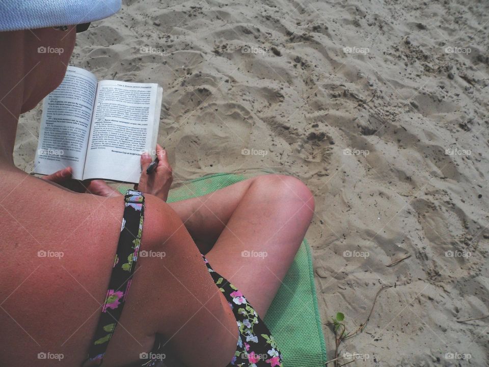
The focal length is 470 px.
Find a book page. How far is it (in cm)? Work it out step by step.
Location: (66, 124)
Edge pixels: (53, 172), (80, 68)
Size in the image = sqrt((80 - 53)^2 + (172 - 68)^2) = 107 px
Real size ≈ 20.6 cm
Distance from the camera = focal length * real size / size in the image = 470 * 20.6 / 107 = 90.5 cm
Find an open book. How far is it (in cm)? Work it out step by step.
Location: (98, 127)
Edge pixels: (39, 142), (160, 111)
Size in the image = sqrt((160 - 39)^2 + (142 - 111)^2) = 125 px
Real size ≈ 24.3 cm
Distance from the camera = focal length * real size / size in the image = 470 * 24.3 / 125 = 91.4 cm
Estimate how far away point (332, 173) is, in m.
1.105
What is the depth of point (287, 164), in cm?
112.8
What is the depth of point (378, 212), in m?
1.054
